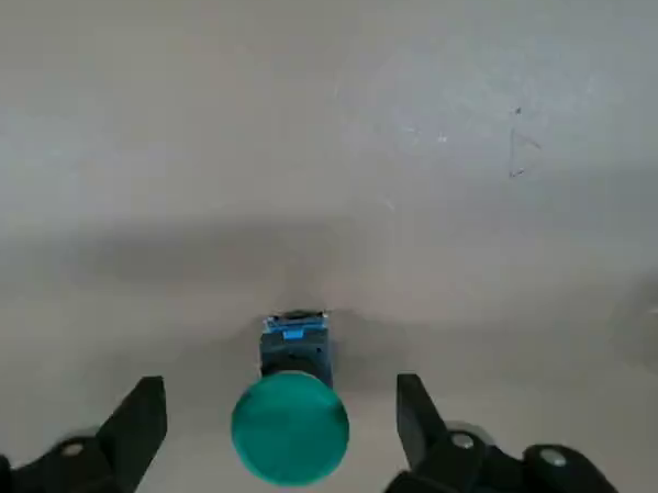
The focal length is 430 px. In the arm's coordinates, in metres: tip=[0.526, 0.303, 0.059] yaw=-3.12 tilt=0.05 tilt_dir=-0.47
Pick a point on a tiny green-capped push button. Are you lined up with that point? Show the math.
Tiny green-capped push button: pixel (290, 424)
Spot straight below the gripper: (284, 380)
Offset right in the picture ≈ 0.004 m
Offset up in the picture ≈ -0.003 m
Picture right, in the arm's axes = (cos(yaw), sin(yaw)) = (cos(-3.12), sin(-3.12)) = (-1.000, -0.022)
Picture up, in the arm's axes = (-sin(yaw), cos(yaw)) = (0.022, -1.000)
Move = offset right × picture right + offset up × picture up = 0.004 × (-1.000, -0.022) + (-0.003) × (0.022, -1.000) = (-0.004, 0.003) m
New position = tip + move = (0.526, 0.303) + (-0.004, 0.003) = (0.522, 0.306) m
Distance to move = √((-0.004)² + 0.003²) = 0.005 m
Lined up (within 0.02 m)? 0.005 < 0.02, so yes
